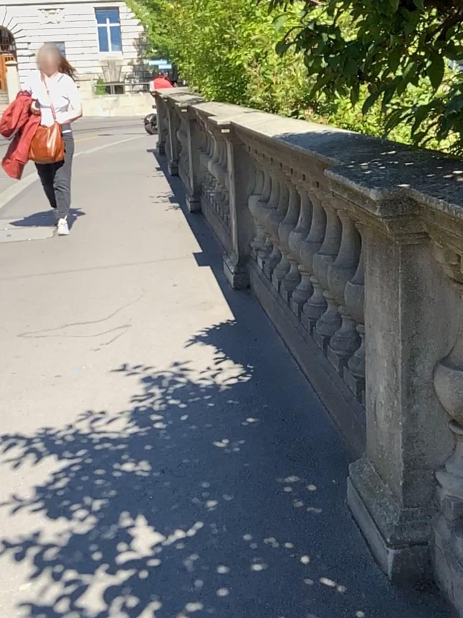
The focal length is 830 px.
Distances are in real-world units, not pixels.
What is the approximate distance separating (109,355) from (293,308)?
3.20 feet

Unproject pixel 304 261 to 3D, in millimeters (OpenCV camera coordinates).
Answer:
(328, -210, 3708)

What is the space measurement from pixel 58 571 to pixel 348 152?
151 centimetres

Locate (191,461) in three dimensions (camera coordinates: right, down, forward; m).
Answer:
(-0.14, 0.55, 2.99)

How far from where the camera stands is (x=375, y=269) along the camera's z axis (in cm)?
221

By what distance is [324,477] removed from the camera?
9.26 feet

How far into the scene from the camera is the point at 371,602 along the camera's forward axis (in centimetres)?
214

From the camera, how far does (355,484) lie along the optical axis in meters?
2.45

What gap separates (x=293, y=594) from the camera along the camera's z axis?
2199mm

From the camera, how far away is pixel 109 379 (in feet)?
12.7

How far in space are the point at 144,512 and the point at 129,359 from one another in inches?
59.9

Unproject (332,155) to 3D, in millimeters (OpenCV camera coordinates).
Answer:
(321, -485, 2645)

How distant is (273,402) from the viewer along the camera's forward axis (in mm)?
3477

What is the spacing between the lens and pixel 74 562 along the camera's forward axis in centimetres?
242

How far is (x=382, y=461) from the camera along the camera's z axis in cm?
228
